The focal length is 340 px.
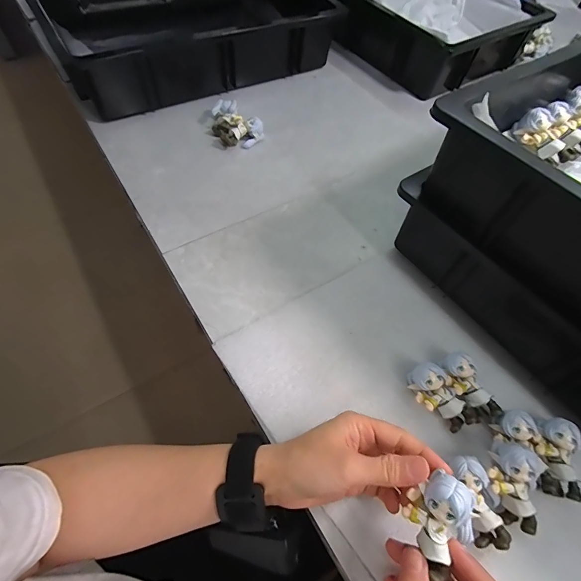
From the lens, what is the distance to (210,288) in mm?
373

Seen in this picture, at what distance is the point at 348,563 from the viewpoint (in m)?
0.258

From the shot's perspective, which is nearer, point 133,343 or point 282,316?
point 282,316

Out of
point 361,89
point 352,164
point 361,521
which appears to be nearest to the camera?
point 361,521

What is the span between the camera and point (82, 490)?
25.2cm

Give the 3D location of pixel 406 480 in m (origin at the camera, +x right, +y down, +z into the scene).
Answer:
(0.076, 0.125, 0.223)

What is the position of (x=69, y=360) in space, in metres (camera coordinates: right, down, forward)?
(-1.029, 0.328, 1.578)

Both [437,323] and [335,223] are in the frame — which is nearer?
[437,323]

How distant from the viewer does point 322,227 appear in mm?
437

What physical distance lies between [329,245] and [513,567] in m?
0.338

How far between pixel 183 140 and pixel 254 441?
0.435m

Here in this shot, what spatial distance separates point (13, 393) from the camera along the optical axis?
5.007ft

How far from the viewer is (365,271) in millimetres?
401

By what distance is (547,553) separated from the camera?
0.267 metres

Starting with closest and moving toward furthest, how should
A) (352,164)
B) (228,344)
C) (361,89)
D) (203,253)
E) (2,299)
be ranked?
(228,344) → (203,253) → (352,164) → (361,89) → (2,299)

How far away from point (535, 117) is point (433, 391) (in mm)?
293

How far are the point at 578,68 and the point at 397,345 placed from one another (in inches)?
15.02

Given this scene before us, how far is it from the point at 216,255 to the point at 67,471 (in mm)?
243

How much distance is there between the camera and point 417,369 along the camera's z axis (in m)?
0.316

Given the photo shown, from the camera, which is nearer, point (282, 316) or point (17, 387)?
point (282, 316)

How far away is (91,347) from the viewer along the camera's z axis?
1601 millimetres

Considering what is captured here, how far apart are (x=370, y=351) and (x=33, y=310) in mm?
1691

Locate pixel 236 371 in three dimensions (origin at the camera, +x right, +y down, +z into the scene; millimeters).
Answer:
(-51, 78, 323)
